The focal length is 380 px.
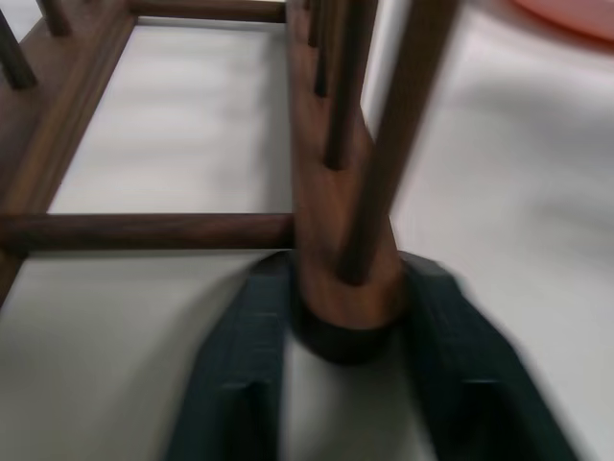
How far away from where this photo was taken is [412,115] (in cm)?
6.5

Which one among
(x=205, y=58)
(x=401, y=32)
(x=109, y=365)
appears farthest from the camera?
(x=205, y=58)

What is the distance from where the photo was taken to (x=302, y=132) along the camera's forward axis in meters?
0.13

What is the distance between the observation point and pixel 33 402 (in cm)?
8.1

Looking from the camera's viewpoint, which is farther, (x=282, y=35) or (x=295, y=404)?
(x=282, y=35)

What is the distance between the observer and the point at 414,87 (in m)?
0.06

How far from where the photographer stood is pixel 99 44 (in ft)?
0.54

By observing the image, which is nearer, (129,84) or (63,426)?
(63,426)

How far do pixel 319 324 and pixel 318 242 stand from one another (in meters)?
0.02

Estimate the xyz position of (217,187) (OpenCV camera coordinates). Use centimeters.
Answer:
(-2.9, -1.4, 12.0)

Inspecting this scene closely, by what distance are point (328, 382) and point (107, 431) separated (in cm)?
4.8

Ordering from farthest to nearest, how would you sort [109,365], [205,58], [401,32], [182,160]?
[205,58]
[182,160]
[109,365]
[401,32]

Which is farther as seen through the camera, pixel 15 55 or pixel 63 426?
pixel 15 55

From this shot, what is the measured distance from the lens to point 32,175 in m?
0.11

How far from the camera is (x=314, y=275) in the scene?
0.09 metres

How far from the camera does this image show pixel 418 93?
6.4cm

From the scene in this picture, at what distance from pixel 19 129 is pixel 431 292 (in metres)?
0.14

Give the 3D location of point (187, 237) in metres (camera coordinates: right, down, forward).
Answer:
(-0.034, 0.002, 0.107)

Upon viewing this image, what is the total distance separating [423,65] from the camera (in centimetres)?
6.2

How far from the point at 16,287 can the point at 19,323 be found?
0.041ft

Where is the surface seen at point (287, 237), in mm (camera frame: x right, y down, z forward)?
(-6, 2, 109)

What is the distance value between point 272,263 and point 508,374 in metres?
0.05

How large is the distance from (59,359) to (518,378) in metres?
0.10
